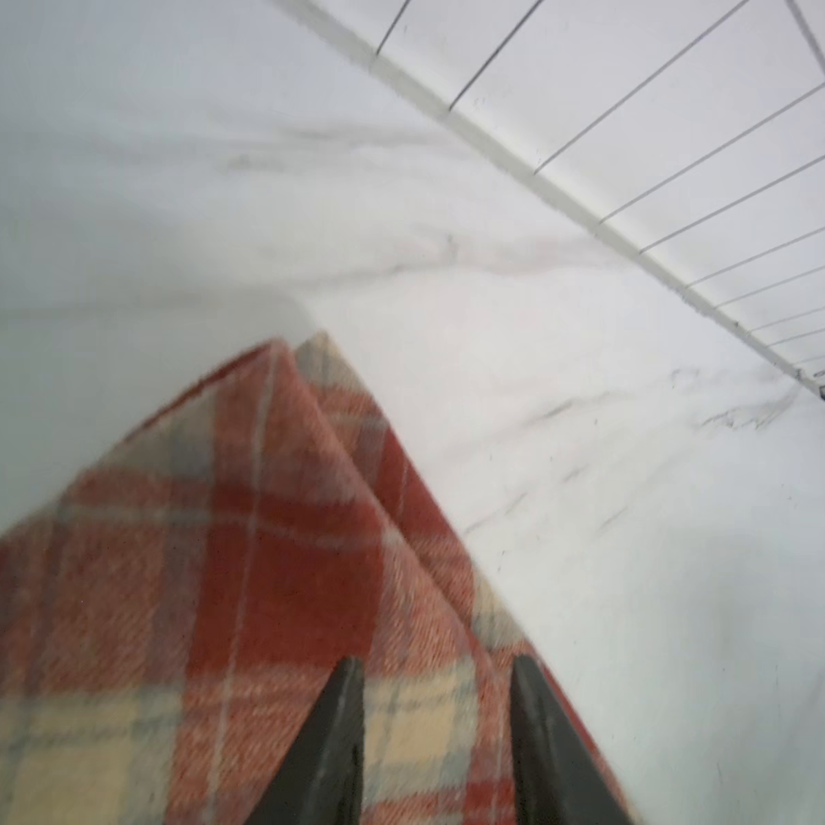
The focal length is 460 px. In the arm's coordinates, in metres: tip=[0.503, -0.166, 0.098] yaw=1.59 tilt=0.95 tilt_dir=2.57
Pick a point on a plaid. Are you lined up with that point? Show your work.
Plaid: at (173, 606)
Spot straight below the gripper: (278, 627)
Offset right in the image ≈ -0.034 m
Offset up in the image ≈ 0.009 m
Image right, in the arm's axes = (cos(yaw), sin(yaw)) = (cos(1.59), sin(1.59)) = (-0.019, 1.000)
Image up, in the arm's axes = (-sin(yaw), cos(yaw)) = (-1.000, -0.019)
Move = offset right * image right + offset up * image up = -0.034 * (-0.019, 1.000) + 0.009 * (-1.000, -0.019) = (-0.008, -0.034) m
Target = tip + move = (0.503, -0.166) + (-0.008, -0.034) = (0.495, -0.200) m
Length of the move = sqrt((-0.008)^2 + (-0.034)^2) = 0.035 m
Lined up (within 0.02 m)? 0.035 >= 0.02, so no
